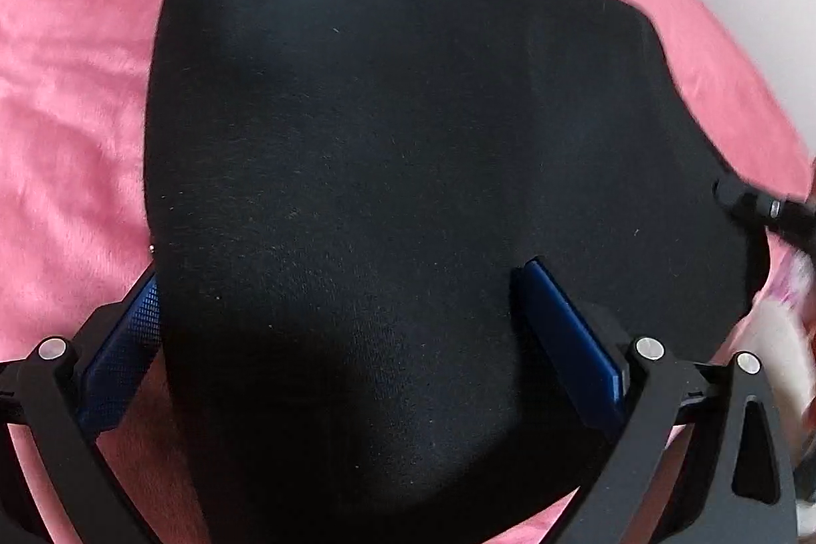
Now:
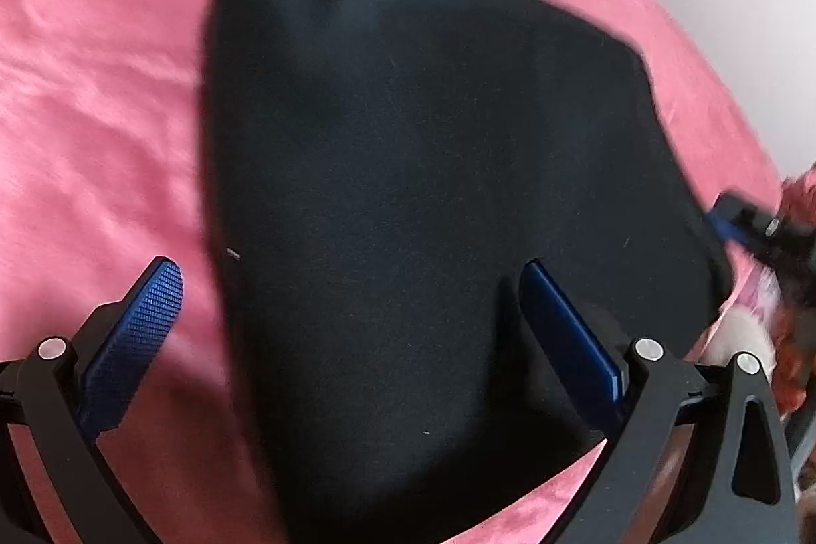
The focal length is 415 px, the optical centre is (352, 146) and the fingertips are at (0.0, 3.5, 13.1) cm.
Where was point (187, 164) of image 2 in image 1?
[137, 158]
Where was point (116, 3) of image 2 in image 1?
[81, 2]
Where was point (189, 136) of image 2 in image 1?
[141, 128]
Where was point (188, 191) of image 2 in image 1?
[137, 186]
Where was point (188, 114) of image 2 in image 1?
[142, 107]
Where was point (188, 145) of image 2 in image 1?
[140, 138]
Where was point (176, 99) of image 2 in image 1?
[132, 92]
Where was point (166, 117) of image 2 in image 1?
[119, 111]
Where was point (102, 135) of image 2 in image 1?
[57, 133]
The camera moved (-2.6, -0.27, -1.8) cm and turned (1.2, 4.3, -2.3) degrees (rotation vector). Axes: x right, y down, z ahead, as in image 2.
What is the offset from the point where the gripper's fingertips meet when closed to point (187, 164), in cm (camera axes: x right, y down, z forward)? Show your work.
In image 1: (137, 158)
Lens distortion: too large to triangulate
Depth by eye ~ 14.5 cm
Right of the camera ~ -6.1 cm
Down from the camera ~ 0.7 cm
Offset = (right, down, depth) - fingertips = (-6.1, 0.7, 14.5) - (0.0, 3.5, 13.1) = (-6.1, -2.8, 1.4) cm
Between the fingers? no
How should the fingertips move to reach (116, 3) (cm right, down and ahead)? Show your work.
In image 1: (81, 2)
Lens distortion: too large to triangulate
Depth by eye ~ 17.4 cm
Right of the camera ~ -11.8 cm
Down from the camera ~ -7.1 cm
Offset = (right, down, depth) - fingertips = (-11.8, -7.1, 17.4) - (0.0, 3.5, 13.1) = (-11.8, -10.6, 4.3) cm
Between the fingers? no
